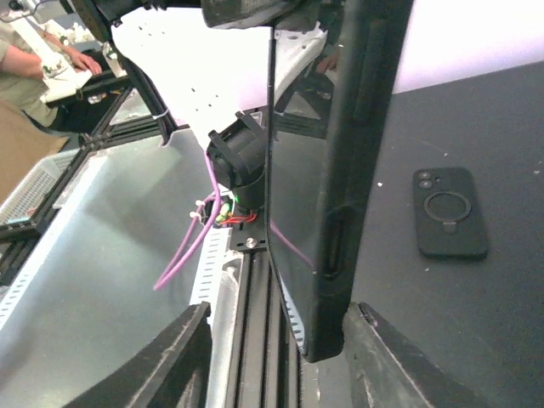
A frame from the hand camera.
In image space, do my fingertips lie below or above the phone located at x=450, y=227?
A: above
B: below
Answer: B
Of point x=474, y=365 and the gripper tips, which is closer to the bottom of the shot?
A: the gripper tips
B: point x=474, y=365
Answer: B
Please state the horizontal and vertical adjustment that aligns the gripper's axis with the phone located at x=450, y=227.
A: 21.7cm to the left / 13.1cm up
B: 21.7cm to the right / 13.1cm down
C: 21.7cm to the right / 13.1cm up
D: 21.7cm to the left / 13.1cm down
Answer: B
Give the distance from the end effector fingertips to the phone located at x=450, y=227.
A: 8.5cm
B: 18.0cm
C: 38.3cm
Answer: C
